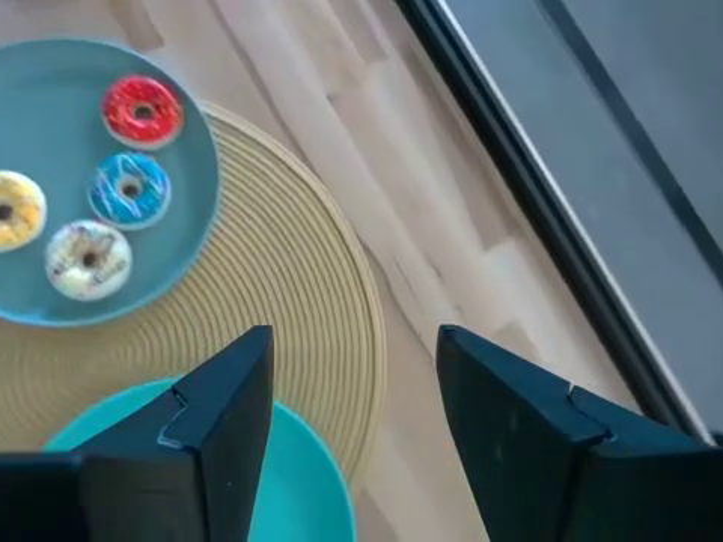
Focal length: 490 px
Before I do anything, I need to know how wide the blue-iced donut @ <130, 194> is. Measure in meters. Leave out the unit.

0.046

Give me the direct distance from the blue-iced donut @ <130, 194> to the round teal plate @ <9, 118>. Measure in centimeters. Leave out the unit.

9.4

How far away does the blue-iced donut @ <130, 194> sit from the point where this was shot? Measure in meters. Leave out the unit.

0.314

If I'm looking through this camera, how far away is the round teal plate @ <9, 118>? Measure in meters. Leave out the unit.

0.314

